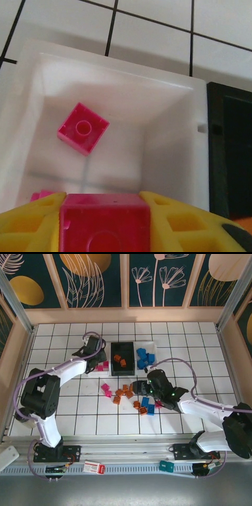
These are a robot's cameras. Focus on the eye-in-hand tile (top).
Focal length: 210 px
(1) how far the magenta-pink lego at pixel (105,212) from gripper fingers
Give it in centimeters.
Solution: approx. 2.2 cm
